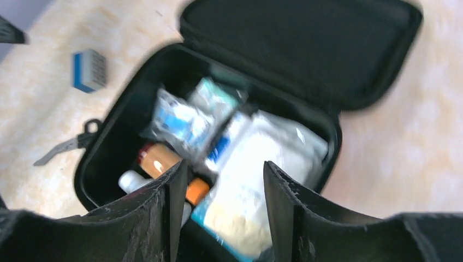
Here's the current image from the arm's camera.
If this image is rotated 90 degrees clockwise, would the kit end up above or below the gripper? Below
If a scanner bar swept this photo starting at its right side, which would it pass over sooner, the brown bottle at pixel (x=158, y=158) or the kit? The kit
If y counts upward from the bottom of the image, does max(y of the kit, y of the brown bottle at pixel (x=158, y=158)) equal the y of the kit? Yes
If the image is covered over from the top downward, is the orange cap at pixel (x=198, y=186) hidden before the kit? No
